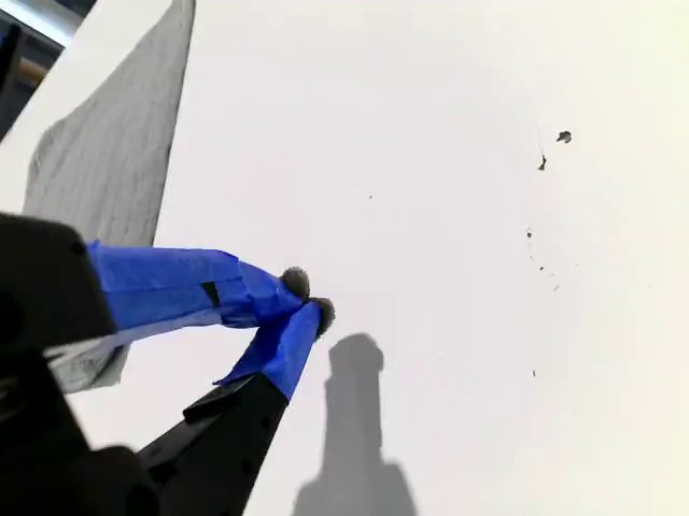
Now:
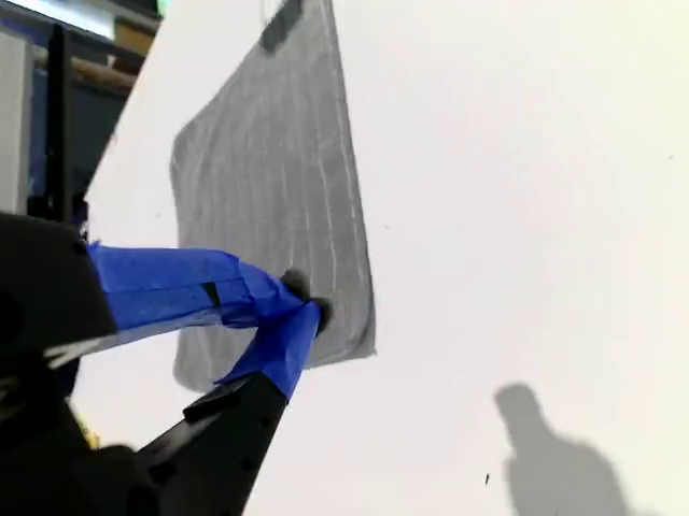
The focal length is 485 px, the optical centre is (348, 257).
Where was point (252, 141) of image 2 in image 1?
[100, 142]
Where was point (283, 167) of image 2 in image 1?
[114, 168]
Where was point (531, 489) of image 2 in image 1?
out of view
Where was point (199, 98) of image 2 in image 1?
[75, 100]
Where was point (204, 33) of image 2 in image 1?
[97, 41]
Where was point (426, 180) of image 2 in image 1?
[211, 188]
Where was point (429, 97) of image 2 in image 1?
[232, 111]
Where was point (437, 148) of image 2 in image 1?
[226, 159]
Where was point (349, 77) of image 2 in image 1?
[184, 89]
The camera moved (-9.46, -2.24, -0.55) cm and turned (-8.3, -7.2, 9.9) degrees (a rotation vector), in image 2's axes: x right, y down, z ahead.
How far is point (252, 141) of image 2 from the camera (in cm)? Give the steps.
Same point in image 1: (100, 142)
Lens distortion: small
Without the rotation = (100, 142) rotated by (8.3, 7.2, -9.9) degrees = (143, 113)
Parallax in x = 143 − 252 = -109 px
Pixels from centre = 143 − 348 = -205 px
Depth = (focal length × move right − pixels from centre × move ahead) / parallax = (485 × (-9.46) − (-205) × (-0.55)) / (-109) = (-4588.1 − 112.75) / (-109) = -4700.85 / (-109) = 43.1 cm
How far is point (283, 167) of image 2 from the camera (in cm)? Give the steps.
Same point in image 1: (114, 168)
Lens distortion: small
Without the rotation = (114, 168) rotated by (8.3, 7.2, -9.9) degrees = (162, 136)
Parallax in x = 162 − 283 = -121 px
Pixels from centre = 162 − 348 = -186 px
Depth = (focal length × move right − pixels from centre × move ahead) / parallax = (485 × (-9.46) − (-186) × (-0.55)) / (-121) = (-4588.1 − 102.3) / (-121) = -4690.4 / (-121) = 38.8 cm
